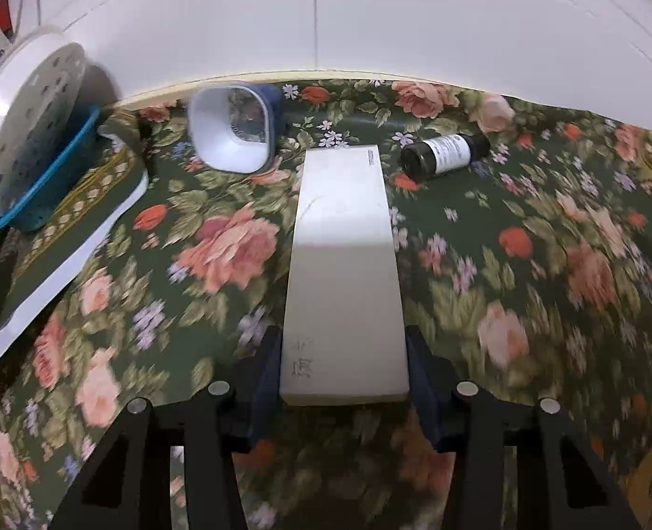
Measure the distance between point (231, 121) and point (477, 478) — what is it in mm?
240

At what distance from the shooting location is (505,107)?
0.593 feet

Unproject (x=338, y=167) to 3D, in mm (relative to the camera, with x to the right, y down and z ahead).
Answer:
(7, -57, 162)

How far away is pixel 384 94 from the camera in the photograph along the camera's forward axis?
0.197 metres

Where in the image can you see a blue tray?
(47, 188)

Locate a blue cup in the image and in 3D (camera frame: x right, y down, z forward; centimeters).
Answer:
[235, 130], at (-6.9, -10.1, 19.4)

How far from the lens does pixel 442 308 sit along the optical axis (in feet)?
0.452

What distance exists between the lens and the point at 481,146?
0.179 m

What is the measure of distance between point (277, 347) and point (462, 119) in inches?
8.82

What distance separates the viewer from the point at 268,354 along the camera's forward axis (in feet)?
0.299

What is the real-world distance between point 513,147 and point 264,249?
22.9cm

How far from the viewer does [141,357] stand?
0.127 m

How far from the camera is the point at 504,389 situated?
0.114 m

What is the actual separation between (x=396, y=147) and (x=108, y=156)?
259mm

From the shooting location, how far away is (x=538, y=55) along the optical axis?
140mm

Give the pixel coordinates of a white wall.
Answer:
[343, 14]

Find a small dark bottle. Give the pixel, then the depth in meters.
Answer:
(444, 154), 0.168 meters

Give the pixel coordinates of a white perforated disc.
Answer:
(24, 137)

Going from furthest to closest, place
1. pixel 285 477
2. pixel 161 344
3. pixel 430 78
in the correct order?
pixel 430 78
pixel 161 344
pixel 285 477

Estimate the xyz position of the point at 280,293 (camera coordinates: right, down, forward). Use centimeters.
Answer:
(-2.3, 1.4, 14.5)

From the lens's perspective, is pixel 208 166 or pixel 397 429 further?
pixel 208 166

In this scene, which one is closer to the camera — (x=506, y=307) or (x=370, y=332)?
(x=370, y=332)

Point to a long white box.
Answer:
(343, 278)
